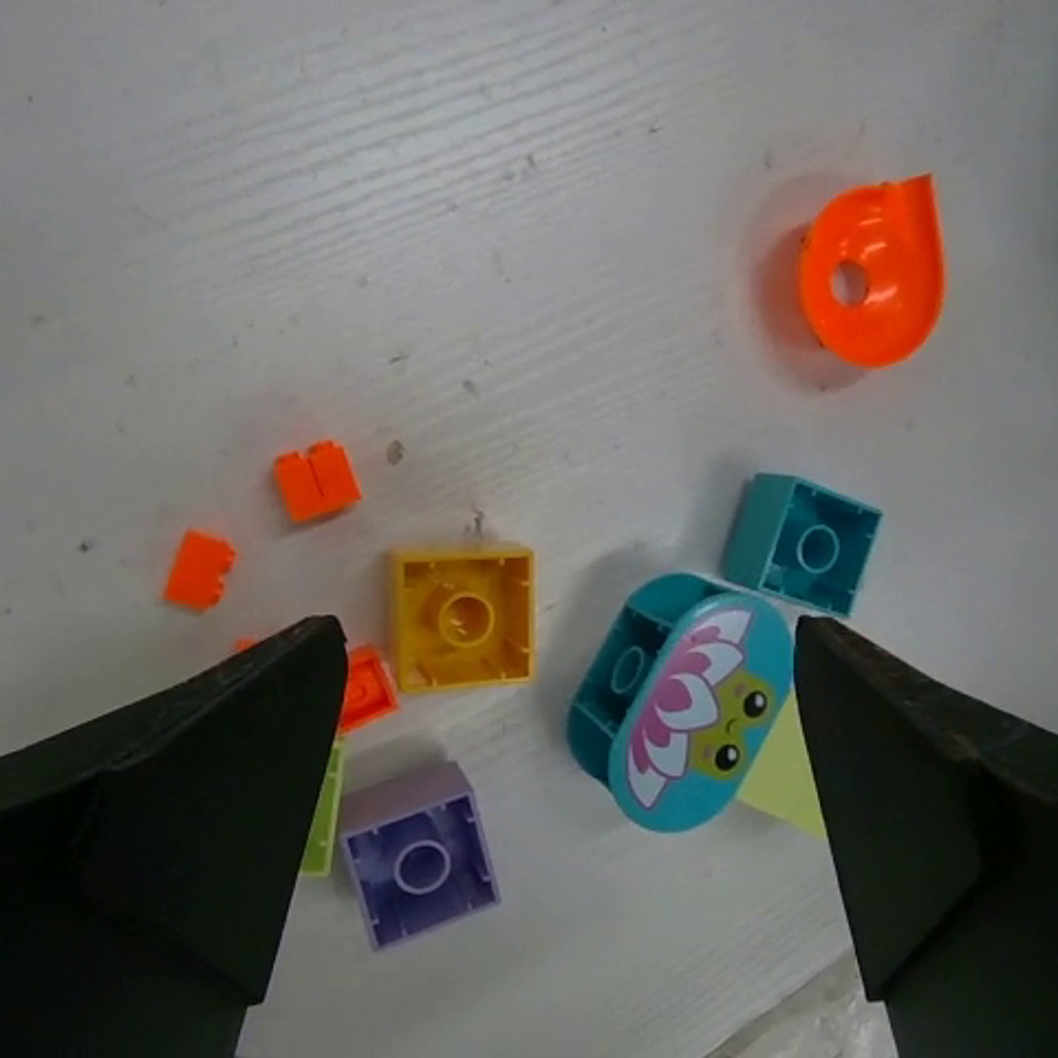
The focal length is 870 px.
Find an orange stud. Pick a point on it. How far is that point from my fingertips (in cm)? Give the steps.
Where the fingertips would meet: at (563, 635), depth ≈ 14.9 cm
Orange stud: at (206, 556), depth ≈ 19.1 cm
Forward = object depth - fingertip depth = 19.1 - 14.9 = 4.2 cm
Right of the fingertips ≈ -8.1 cm
Down from the fingertips ≈ -1.3 cm
Straight-line distance = √(forward² + right² + down²) = √(4.2² + (-8.1)² + (-1.3)²) = 9.2 cm
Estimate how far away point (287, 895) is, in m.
0.126
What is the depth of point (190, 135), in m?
0.185
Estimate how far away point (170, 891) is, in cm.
9.2
